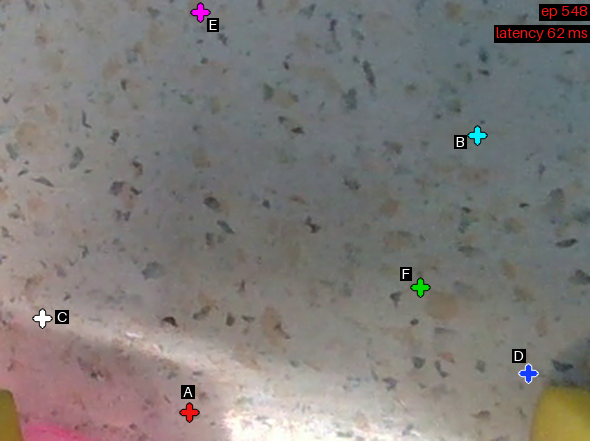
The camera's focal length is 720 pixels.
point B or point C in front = point B
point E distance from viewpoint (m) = 0.095
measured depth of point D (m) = 0.096
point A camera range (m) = 0.112
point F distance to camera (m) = 0.096
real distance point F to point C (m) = 0.061
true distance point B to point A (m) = 0.061
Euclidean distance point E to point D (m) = 0.065
